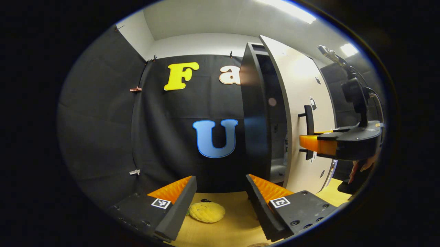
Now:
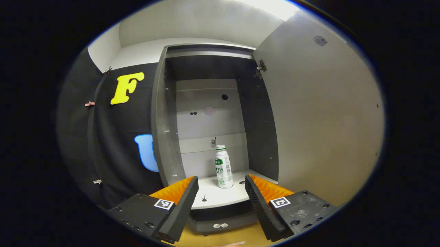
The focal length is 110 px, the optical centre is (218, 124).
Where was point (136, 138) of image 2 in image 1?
[194, 124]
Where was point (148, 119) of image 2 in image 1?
[208, 106]
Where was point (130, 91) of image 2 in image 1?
[187, 79]
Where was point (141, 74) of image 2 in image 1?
[195, 64]
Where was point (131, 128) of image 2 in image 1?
[189, 114]
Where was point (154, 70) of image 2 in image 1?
[207, 61]
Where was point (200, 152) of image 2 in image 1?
hidden
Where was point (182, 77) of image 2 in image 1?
hidden
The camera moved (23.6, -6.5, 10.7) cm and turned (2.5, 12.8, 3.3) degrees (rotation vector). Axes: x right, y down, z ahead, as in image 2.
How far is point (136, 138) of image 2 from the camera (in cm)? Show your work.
Same point in image 1: (194, 124)
Lens distortion: too large to triangulate
Estimated depth ≈ 60.2 cm
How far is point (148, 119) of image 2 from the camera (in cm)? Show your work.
Same point in image 1: (208, 106)
Lens distortion: too large to triangulate
Estimated depth ≈ 66.5 cm
